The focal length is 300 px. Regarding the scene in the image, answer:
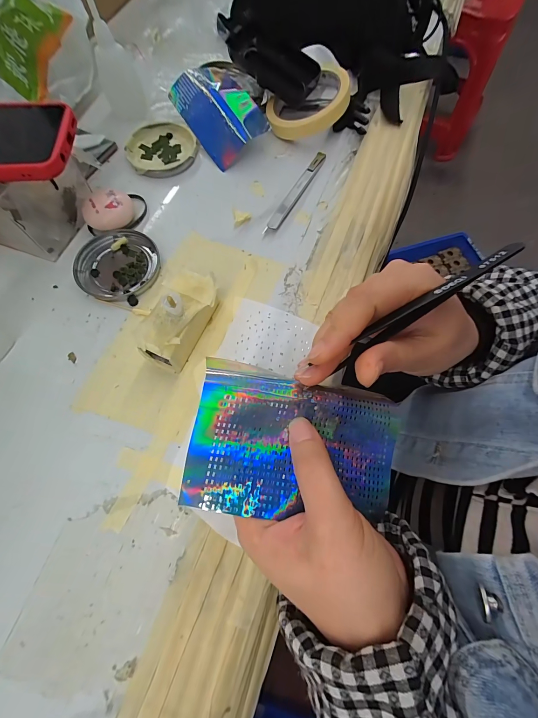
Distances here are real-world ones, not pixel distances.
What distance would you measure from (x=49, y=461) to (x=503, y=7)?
2017 millimetres

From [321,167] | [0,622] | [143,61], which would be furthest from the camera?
[143,61]

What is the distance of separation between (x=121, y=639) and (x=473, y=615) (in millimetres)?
212

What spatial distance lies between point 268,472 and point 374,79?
0.476 meters

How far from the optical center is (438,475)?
22.1cm

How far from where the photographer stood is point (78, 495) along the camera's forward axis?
0.734ft

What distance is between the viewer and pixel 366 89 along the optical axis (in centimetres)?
38.2

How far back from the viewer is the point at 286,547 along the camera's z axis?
0.148 metres

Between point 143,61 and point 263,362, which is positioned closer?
point 263,362

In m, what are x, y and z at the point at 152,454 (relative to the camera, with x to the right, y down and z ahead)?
(-0.092, 0.076, 0.235)

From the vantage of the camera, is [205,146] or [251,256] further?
[205,146]

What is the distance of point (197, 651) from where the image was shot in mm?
184

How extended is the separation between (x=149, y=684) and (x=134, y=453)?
14.0 centimetres

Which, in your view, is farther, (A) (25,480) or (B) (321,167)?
(B) (321,167)

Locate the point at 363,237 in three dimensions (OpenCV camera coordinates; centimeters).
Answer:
(9.7, -12.4, 30.4)

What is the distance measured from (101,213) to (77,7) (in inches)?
10.95

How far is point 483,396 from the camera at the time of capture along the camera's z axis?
0.698 feet

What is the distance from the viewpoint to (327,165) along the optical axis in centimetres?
34.8

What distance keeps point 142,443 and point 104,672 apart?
5.50 inches

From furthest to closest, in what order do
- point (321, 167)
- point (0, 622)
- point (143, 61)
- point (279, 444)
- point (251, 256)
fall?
point (143, 61)
point (321, 167)
point (251, 256)
point (0, 622)
point (279, 444)

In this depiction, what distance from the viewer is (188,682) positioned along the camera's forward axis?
180 millimetres

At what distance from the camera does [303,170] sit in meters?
0.343

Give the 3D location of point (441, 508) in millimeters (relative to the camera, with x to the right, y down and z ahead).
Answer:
(144, 125, 248)
